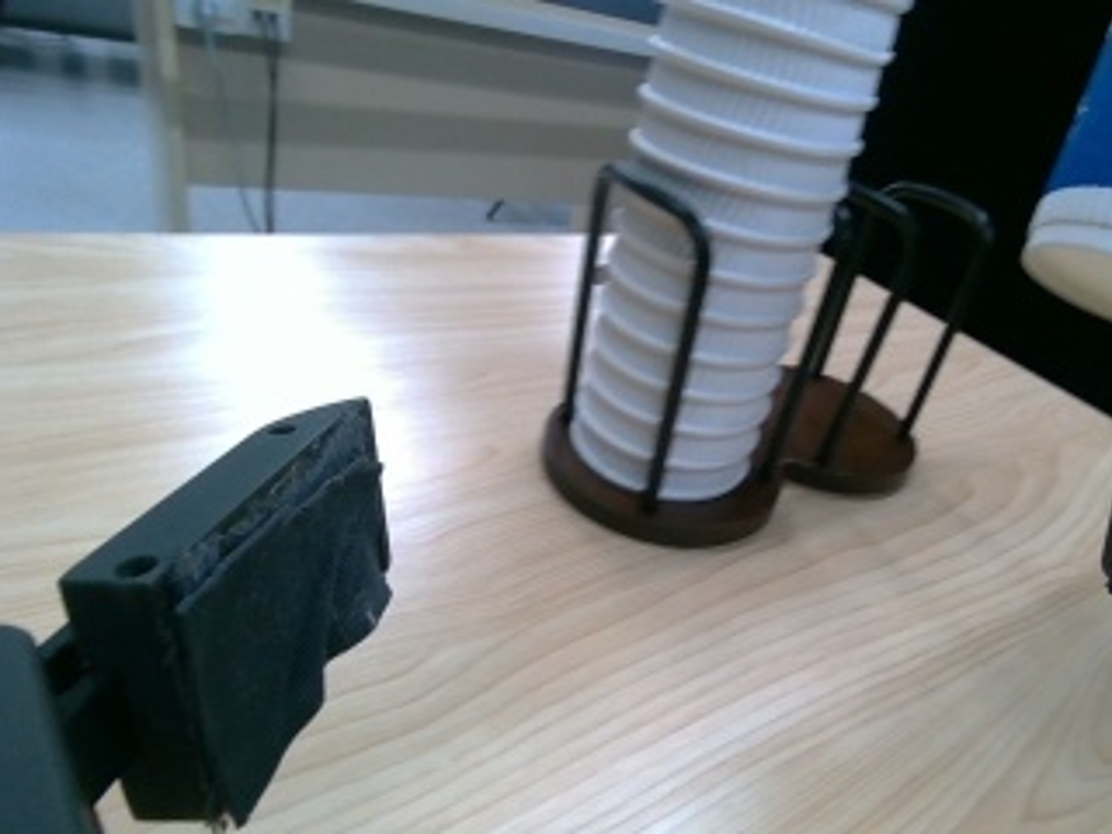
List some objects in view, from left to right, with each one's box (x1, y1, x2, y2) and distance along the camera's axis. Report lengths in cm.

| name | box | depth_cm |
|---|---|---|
| black wire cup holder | [542, 163, 994, 549] | 37.9 |
| white paper cup stack | [570, 0, 910, 500] | 23.0 |

